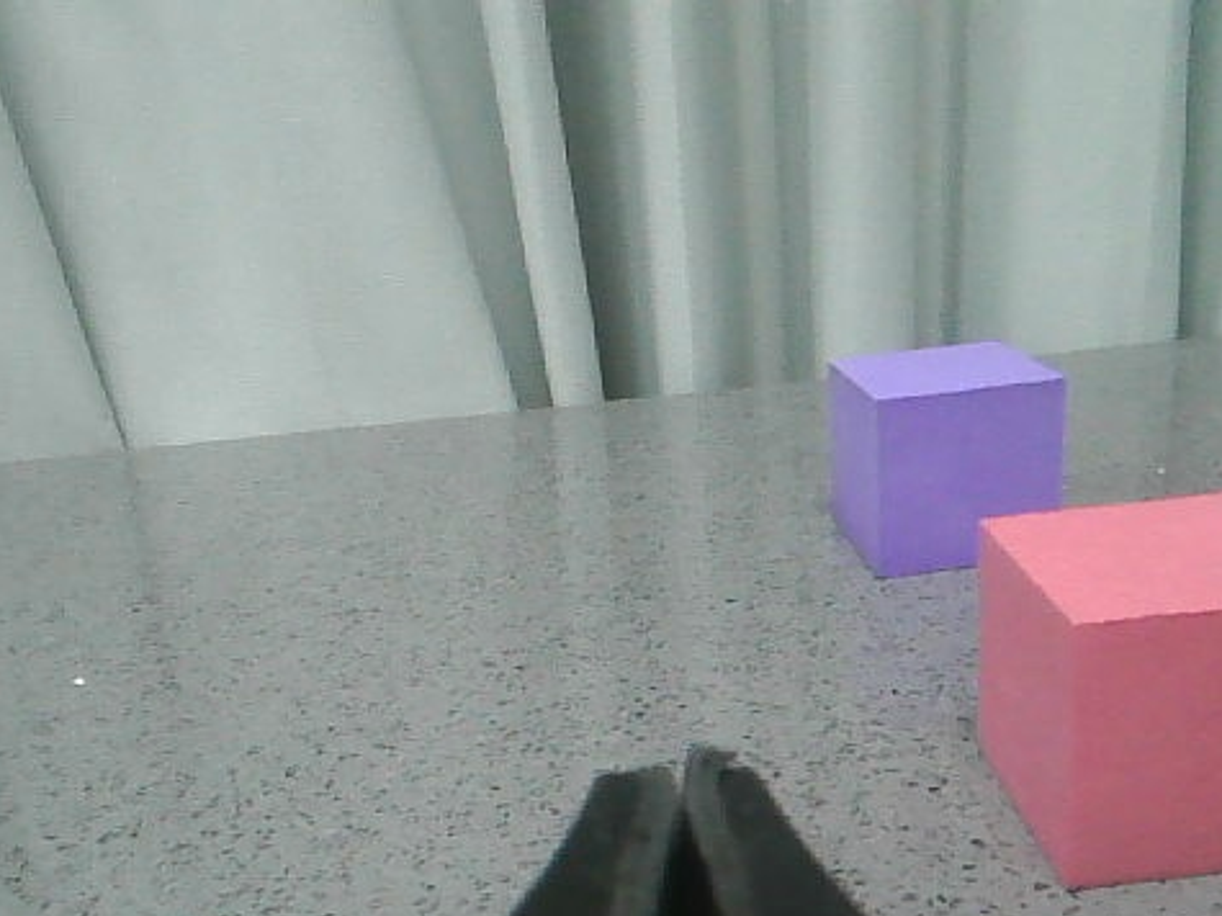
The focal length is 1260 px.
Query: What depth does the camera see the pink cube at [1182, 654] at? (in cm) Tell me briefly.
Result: In camera coordinates, the pink cube at [1182, 654] has a depth of 23.4 cm.
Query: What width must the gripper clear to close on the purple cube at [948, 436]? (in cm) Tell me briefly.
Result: The width of the purple cube at [948, 436] is 7.7 cm.
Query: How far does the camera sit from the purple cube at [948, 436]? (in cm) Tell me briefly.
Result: The purple cube at [948, 436] is at a depth of 39.0 cm.
